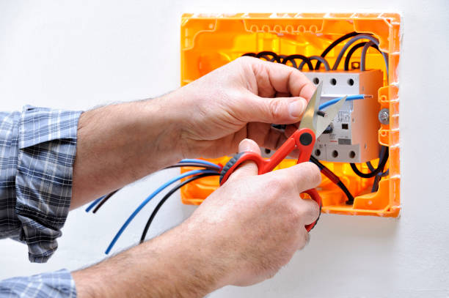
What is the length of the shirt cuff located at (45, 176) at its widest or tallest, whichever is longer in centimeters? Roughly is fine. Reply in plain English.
Looks like 14cm.
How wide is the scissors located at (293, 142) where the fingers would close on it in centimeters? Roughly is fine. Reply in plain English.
7cm
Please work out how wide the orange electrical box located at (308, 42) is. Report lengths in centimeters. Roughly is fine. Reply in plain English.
Approximately 24cm.
